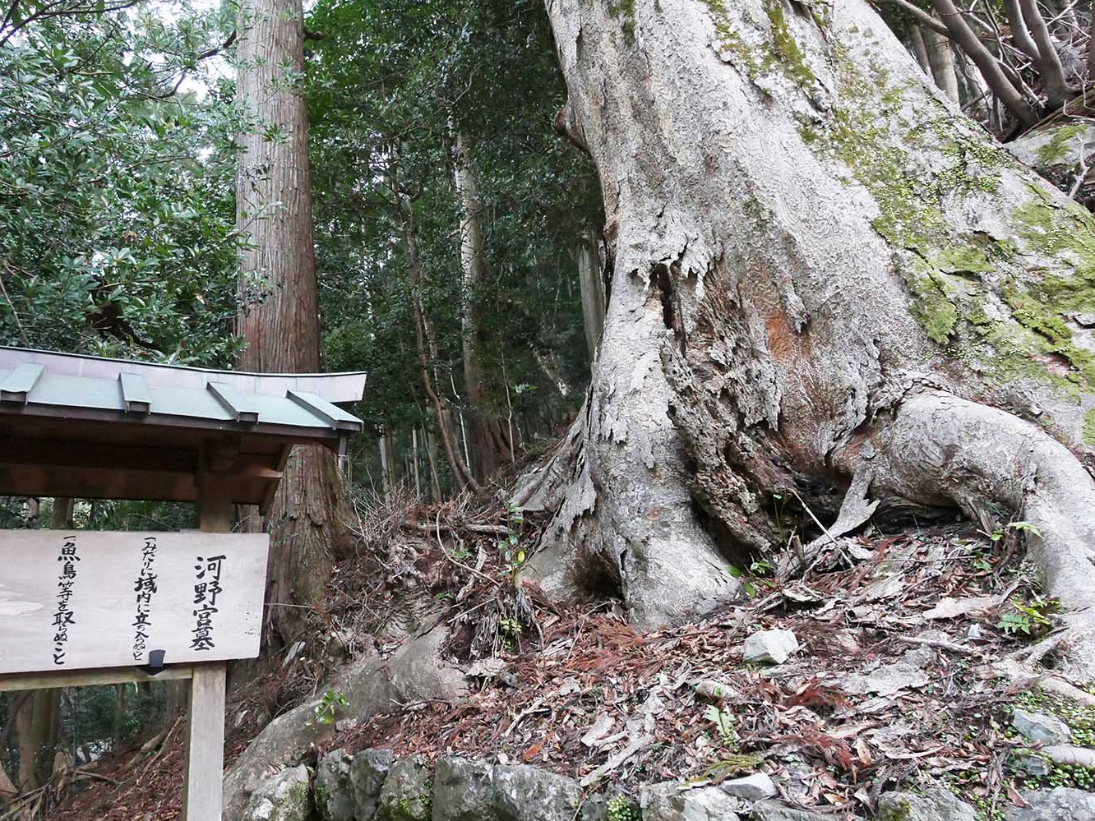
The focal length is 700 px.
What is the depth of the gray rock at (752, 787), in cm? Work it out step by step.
Endpoints: (726, 793), (774, 782)
Physical size ≈ 13.3 cm
Size in the image = √((774 − 726)² + (793 − 782)²) = 49 px
Distance = focal length × physical size / size in the image = 700 × 13.3 / 49 = 190.0 cm
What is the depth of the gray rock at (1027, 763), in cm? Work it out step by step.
Endpoints: (1010, 760), (1051, 766)
Physical size ≈ 10.0 cm
Size in the image = √((1051 − 1010)² + (766 − 760)²) = 41 px
Distance = focal length × physical size / size in the image = 700 × 10.0 / 41 = 170.7 cm
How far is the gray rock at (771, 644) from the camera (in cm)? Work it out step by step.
Endpoints: (744, 646), (799, 646)
Physical size ≈ 20.5 cm
Size in the image = 799 − 744 = 55 px
Distance = focal length × physical size / size in the image = 700 × 20.5 / 55 = 260.9 cm
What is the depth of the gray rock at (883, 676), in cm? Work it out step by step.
Endpoints: (844, 692), (923, 670)
Physical size ≈ 26.1 cm
Size in the image = √((923 − 844)² + (692 − 670)²) = 82 px
Distance = focal length × physical size / size in the image = 700 × 26.1 / 82 = 222.8 cm
